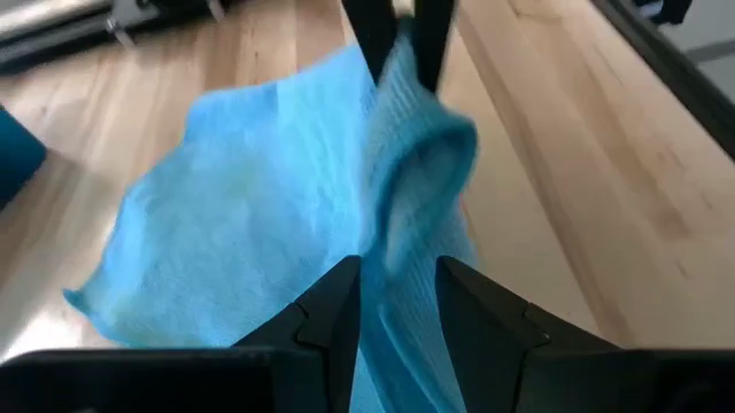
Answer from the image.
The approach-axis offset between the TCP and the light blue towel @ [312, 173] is 13 centimeters.
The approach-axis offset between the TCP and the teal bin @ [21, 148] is 21 centimeters.
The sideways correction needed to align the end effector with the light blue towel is 5 centimeters left.
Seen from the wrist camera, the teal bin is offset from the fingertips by 30 centimeters left.
